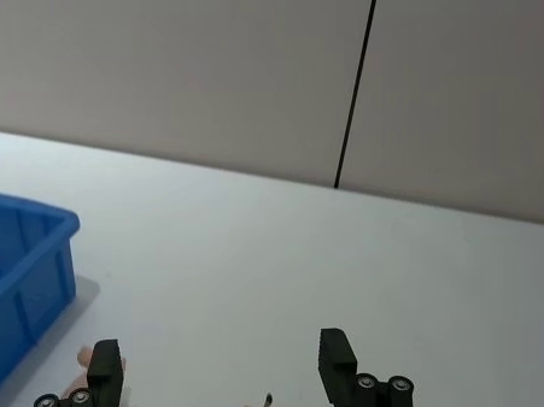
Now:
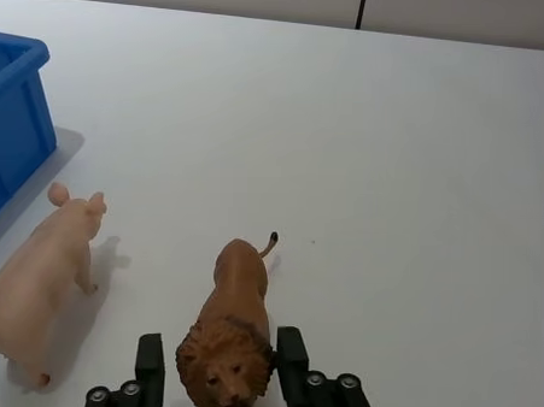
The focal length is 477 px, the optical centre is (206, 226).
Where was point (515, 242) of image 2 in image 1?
[474, 403]
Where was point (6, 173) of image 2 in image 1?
[33, 322]
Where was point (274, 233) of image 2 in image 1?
[269, 395]
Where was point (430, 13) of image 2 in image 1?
[397, 179]
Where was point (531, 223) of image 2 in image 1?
[487, 384]
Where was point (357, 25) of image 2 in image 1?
[336, 183]
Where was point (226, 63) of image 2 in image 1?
[224, 217]
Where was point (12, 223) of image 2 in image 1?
[36, 371]
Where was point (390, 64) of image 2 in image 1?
[365, 223]
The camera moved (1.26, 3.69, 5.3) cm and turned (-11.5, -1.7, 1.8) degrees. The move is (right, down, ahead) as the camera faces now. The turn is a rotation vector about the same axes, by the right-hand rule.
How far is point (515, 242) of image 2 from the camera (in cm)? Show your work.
Match in image 1: (474, 403)
Lens distortion: small
Corrected for the turn = (474, 403) rotated by (11.5, 1.7, -1.8) degrees = (483, 294)
Disparity in y = 294 − 242 = 52 px
Pixels from centre = 294 − 226 = 68 px
Depth = (focal length × move down − pixels from centre × move ahead) / disparity = (477 × 3.69 − 68 × 5.3) / 52 = (1760.13 − 360.4) / 52 = 1399.73 / 52 = 26.9 cm
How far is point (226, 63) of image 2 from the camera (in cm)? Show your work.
Match in image 1: (224, 217)
Lens distortion: small
Corrected for the turn = (224, 217) rotated by (11.5, 1.7, -1.8) degrees = (237, 119)
Disparity in y = 119 − 63 = 56 px
Pixels from centre = 119 − 226 = -107 px
Depth = (focal length × move down − pixels from centre × move ahead) / disparity = (477 × 3.69 − (-107) × 5.3) / 56 = (1760.13 − (-567.1)) / 56 = 2327.23 / 56 = 41.6 cm
